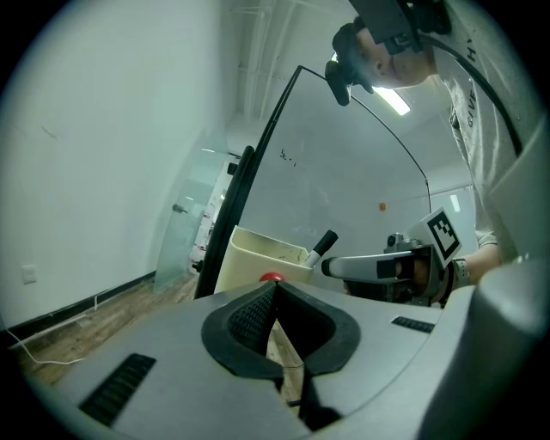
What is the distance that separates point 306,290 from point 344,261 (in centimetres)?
7.6

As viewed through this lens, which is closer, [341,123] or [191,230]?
[341,123]

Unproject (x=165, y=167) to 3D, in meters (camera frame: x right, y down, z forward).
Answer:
(-1.211, -0.569, 1.112)

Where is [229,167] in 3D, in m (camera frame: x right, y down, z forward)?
(-0.098, -0.110, 0.255)

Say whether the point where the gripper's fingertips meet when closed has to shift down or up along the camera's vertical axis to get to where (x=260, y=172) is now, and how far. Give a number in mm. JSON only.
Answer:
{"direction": "up", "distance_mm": 155}

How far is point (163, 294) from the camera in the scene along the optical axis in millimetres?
1309

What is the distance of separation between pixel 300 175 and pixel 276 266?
22.8cm

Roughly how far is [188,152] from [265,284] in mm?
1971

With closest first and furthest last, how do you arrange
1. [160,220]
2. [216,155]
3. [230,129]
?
[160,220] < [216,155] < [230,129]

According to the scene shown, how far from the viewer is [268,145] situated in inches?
11.22

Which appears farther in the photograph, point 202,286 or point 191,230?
point 191,230

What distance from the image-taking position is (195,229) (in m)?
2.021

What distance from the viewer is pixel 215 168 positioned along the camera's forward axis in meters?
2.159

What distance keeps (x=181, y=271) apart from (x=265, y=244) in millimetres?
2349

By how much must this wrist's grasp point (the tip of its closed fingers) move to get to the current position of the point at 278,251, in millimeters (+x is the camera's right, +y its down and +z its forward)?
(-5, -1, 95)

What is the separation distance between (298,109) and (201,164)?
195.0 centimetres

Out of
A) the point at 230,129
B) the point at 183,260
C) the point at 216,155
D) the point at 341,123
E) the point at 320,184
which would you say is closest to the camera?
the point at 320,184

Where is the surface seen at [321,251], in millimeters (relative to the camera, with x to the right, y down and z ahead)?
(64, 46, 173)

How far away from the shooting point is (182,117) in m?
1.061

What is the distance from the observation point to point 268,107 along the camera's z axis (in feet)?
7.673

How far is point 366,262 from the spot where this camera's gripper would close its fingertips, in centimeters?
9.6

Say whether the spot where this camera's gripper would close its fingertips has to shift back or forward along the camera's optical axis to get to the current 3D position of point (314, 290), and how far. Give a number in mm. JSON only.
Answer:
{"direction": "back", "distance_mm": 21}

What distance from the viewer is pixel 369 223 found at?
36.0cm

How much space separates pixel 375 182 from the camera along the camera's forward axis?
39.7 centimetres

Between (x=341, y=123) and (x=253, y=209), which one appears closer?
(x=253, y=209)

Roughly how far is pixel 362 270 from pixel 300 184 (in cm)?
22.5

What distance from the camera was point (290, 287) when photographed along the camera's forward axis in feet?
0.309
